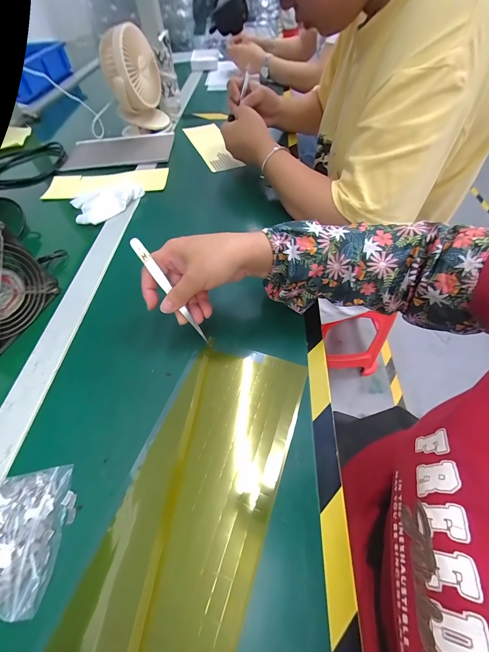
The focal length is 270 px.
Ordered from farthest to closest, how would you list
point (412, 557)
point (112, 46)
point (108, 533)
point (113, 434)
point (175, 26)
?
point (175, 26) > point (112, 46) > point (113, 434) > point (108, 533) > point (412, 557)

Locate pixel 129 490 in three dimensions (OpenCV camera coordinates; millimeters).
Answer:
(-108, 155, 260)

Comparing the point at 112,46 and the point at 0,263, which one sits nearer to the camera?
the point at 0,263

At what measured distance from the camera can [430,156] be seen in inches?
14.42

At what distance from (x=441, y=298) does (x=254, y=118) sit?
427mm

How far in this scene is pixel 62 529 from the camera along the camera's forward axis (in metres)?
0.227

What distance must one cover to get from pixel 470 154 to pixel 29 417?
69.1 cm

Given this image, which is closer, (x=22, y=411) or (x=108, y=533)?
(x=108, y=533)

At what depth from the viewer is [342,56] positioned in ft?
1.661

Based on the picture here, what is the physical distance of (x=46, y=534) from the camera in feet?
0.735

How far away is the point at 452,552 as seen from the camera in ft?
0.480

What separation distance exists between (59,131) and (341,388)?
1288mm

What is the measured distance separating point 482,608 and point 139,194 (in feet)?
2.057

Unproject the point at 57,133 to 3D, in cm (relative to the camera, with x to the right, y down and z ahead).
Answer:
(-57.3, -59.1, 84.4)

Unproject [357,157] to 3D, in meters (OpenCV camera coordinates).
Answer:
(0.155, -0.231, 0.378)

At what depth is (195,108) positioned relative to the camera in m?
1.044

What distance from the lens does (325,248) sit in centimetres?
26.9

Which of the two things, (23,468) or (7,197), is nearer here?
(23,468)

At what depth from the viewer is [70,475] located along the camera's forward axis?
25.3cm

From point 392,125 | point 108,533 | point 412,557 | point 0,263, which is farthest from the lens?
point 392,125

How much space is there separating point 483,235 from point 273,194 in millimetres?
347

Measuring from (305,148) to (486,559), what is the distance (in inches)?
47.23

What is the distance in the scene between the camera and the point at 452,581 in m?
0.139
